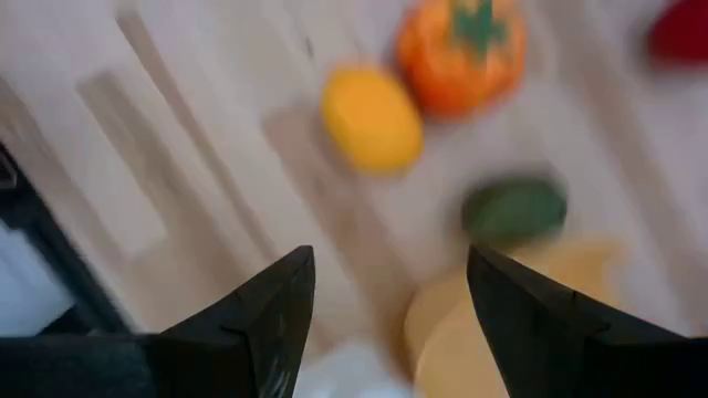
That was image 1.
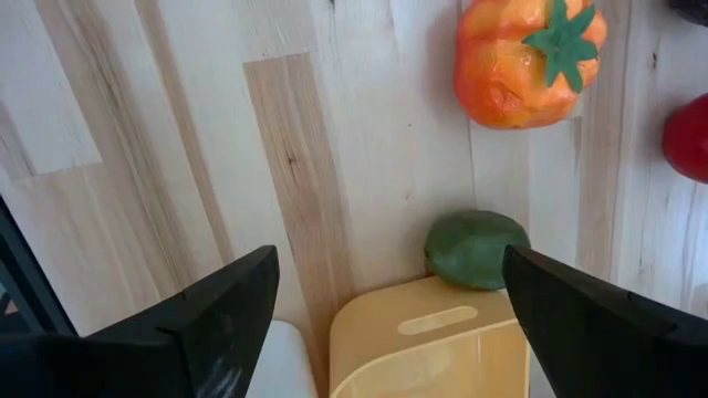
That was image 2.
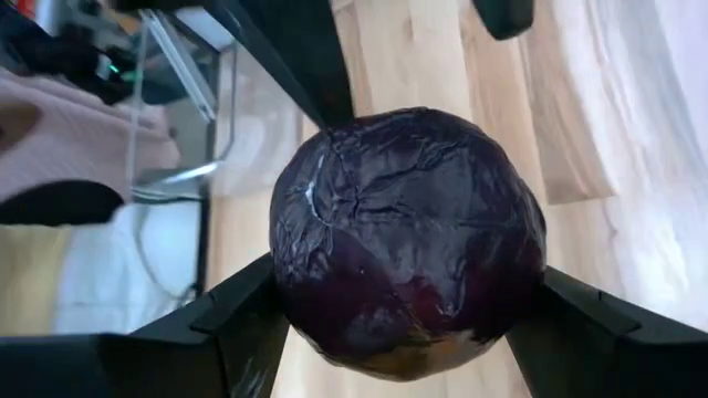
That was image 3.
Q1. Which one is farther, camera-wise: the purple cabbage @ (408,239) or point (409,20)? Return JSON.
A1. {"answer": "point (409,20)"}

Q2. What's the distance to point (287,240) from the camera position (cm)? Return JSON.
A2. {"answer_cm": 7.7}

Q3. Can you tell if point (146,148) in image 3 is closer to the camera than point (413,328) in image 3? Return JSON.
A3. {"answer": false}

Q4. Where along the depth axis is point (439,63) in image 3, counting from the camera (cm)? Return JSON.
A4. {"answer_cm": 32.3}

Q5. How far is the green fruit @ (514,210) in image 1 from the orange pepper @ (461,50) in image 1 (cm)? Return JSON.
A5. {"answer_cm": 10.3}

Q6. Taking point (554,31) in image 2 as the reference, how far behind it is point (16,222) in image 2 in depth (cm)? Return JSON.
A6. {"answer_cm": 2.9}

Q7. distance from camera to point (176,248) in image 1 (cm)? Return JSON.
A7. {"answer_cm": 24.2}

